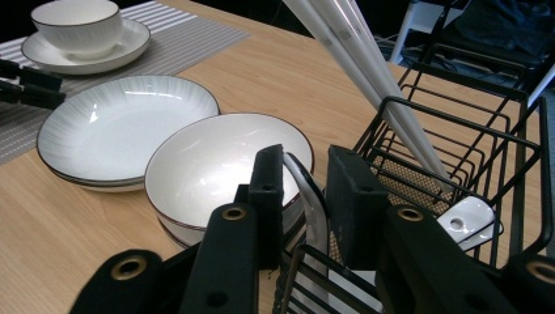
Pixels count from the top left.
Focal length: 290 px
Looking at this photo, what's the depth of pixel 181,43 (centimetres)?
52.1
ok so pixel 467,21 and pixel 432,89, which one is further away from the camera in this shot
pixel 467,21
How far into the scene is pixel 526,55, counting from the camera (centimetres)?
103.5
Need the closer of pixel 37,20 and pixel 76,241 to the camera.
pixel 76,241
In this photo, does pixel 225,128 lie less than 60 cm from the point the shot was taken from? True or false?
true
Pixel 181,43 is how far from pixel 37,20 (centimetres)?
20.4
Please compute the straight-line distance between pixel 76,241 and pixel 526,55. Measure in centimetres.
141.6
